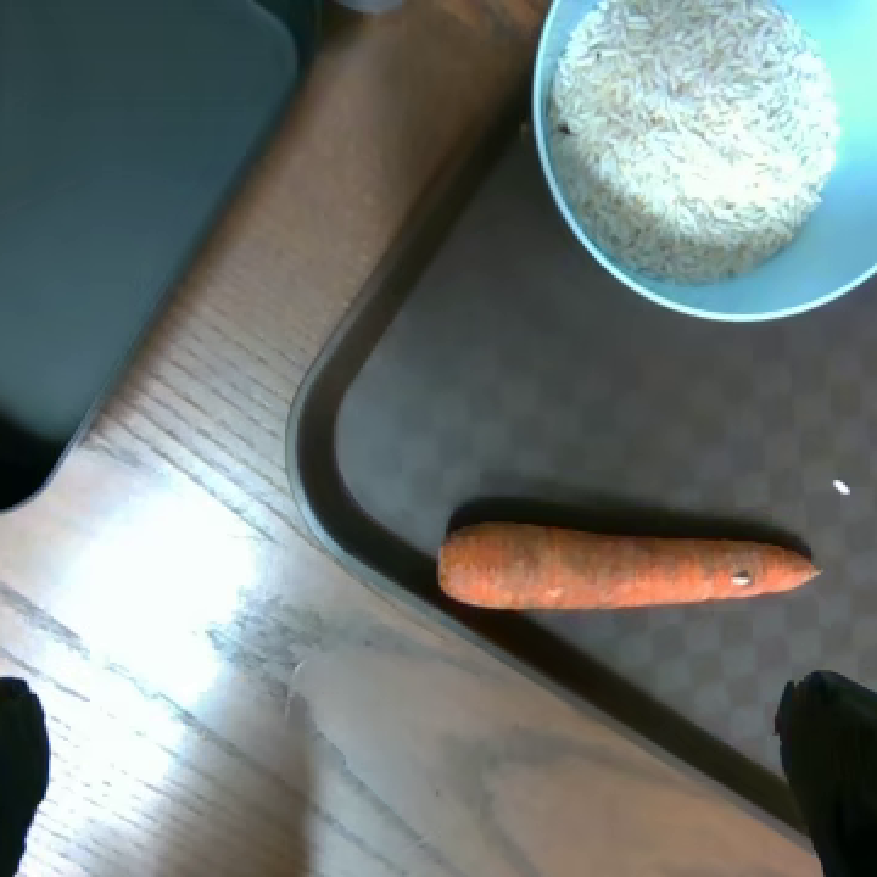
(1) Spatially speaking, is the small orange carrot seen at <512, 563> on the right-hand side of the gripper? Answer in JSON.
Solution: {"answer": true}
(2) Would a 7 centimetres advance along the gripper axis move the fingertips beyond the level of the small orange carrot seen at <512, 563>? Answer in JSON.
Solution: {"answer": false}
